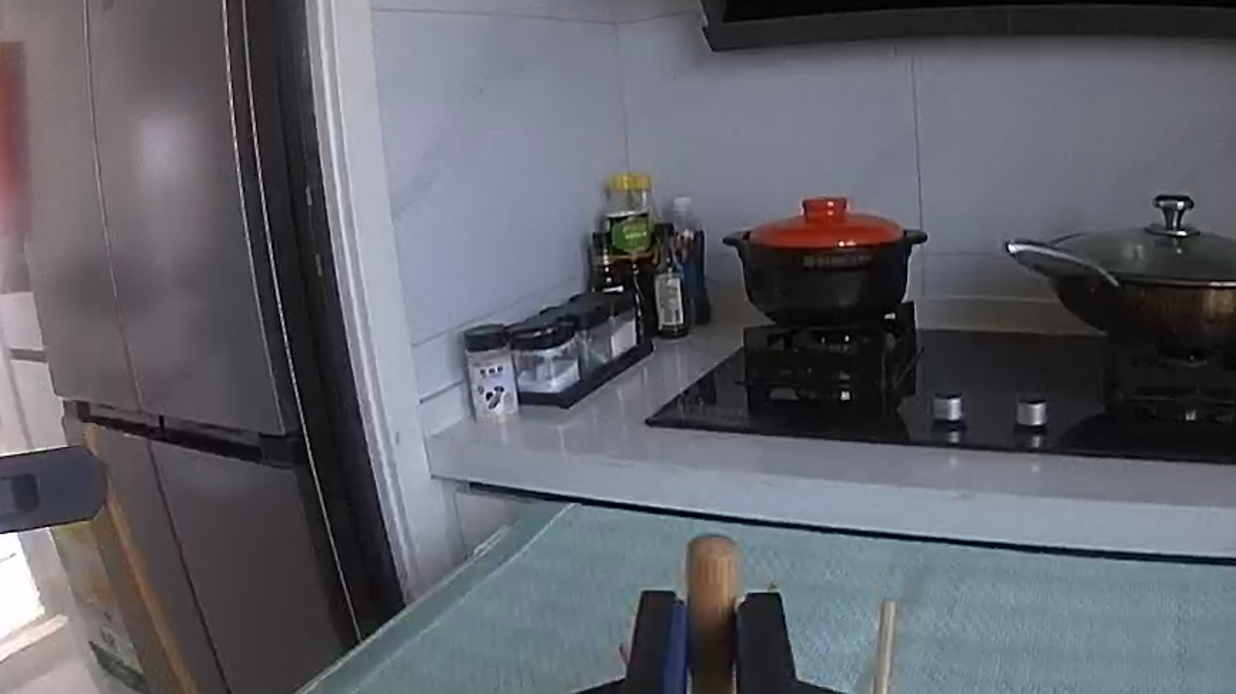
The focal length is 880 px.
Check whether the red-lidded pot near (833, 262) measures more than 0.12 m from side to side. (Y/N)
Y
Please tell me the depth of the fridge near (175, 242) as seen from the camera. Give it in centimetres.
103.8 cm
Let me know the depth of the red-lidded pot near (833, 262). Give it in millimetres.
997 mm
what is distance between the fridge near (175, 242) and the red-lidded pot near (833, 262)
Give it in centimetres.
87.7 cm
